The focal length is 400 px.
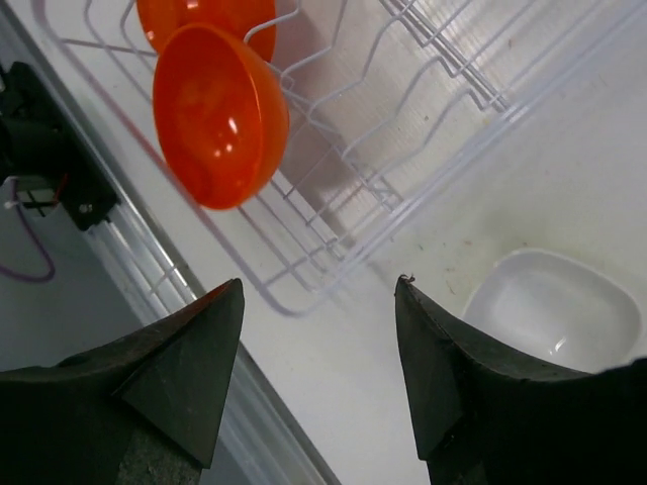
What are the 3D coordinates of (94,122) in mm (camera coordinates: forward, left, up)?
(436, 263, 130)

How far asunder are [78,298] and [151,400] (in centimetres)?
51.1

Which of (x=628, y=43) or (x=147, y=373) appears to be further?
(x=628, y=43)

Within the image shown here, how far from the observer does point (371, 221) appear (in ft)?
1.12

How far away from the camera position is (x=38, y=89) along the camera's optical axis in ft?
1.46

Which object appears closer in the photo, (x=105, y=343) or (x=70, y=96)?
(x=70, y=96)

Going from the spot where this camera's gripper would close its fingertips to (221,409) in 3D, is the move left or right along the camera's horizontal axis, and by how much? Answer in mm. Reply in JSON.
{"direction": "left", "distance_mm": 28}

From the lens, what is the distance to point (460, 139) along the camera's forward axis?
1.001 ft

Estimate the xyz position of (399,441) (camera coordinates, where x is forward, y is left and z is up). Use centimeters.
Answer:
(37.3, -6.4, -19.0)

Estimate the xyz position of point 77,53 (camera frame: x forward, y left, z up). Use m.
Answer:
(0.426, 0.276, 0.203)

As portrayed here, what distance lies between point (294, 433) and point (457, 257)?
256 millimetres

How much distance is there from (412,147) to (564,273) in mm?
149

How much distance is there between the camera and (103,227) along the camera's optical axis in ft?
1.50

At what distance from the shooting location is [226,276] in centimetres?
41.0

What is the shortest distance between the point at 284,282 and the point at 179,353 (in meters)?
0.30

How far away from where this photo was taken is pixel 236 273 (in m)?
0.41

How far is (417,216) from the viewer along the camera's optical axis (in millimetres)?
328

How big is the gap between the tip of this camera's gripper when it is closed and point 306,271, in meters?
0.23

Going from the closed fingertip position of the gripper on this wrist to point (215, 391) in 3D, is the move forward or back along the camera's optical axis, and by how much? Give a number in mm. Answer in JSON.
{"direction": "back", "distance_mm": 35}

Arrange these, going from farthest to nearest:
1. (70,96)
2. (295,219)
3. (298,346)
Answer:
(70,96)
(298,346)
(295,219)

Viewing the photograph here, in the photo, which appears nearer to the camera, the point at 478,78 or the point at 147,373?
the point at 147,373

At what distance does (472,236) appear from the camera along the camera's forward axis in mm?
315

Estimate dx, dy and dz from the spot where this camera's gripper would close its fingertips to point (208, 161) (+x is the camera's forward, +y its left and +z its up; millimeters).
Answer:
(132, 82, 75)

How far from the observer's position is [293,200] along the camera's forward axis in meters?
0.36

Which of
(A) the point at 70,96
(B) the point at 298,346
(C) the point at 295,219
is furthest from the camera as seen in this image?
(A) the point at 70,96

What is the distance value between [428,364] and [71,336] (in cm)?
56.7

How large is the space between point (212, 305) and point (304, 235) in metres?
0.26
